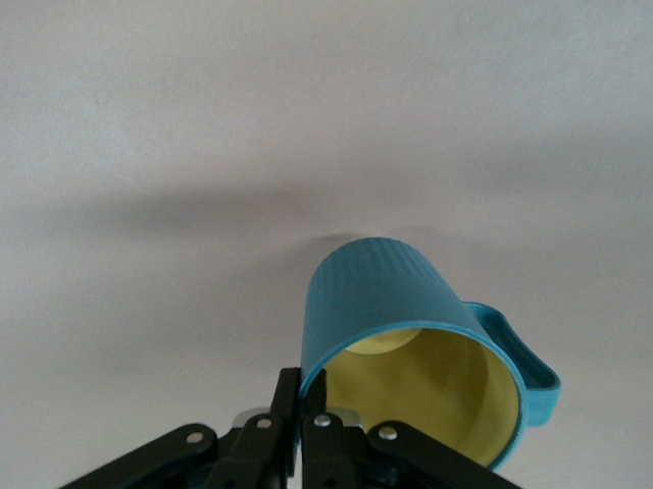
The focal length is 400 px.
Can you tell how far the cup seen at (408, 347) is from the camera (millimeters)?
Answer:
220 millimeters
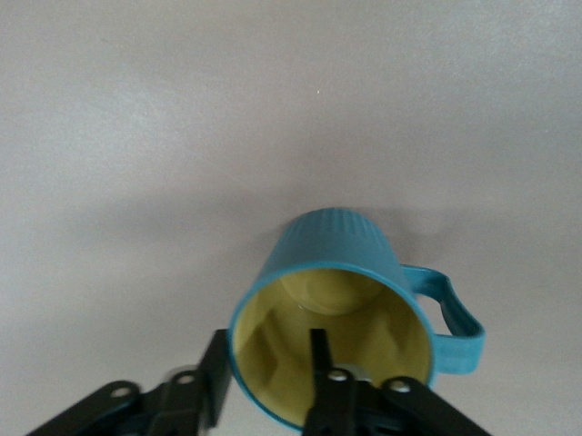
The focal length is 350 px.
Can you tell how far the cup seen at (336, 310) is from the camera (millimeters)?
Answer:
215 millimeters
